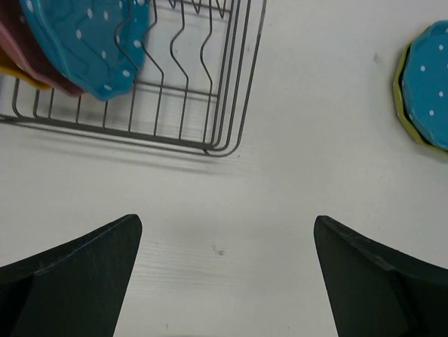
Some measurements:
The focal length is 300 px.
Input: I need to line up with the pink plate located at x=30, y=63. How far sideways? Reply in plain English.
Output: 16.5 cm to the left to line up with the pink plate located at x=30, y=63.
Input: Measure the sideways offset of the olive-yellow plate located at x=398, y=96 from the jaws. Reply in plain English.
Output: For the olive-yellow plate located at x=398, y=96: 22.5 cm to the right.
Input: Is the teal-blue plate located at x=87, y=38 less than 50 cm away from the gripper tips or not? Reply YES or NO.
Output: YES
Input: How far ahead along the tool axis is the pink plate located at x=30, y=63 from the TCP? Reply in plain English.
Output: That'd be 14.5 cm.
